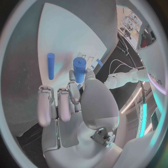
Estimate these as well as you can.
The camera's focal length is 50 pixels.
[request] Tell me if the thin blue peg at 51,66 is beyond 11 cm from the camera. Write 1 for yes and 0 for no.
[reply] 0
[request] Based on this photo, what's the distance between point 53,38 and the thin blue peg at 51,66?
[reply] Somewhere around 4.1 cm.
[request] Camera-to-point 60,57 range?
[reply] About 9.5 cm from the camera.
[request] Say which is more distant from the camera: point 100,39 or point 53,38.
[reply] Point 100,39, it's more distant.
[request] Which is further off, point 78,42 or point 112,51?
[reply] Looks like point 112,51.
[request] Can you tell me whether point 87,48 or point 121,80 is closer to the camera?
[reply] That would be point 87,48.
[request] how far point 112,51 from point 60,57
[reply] approx 64.0 cm
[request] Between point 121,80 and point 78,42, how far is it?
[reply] Around 44.4 cm.
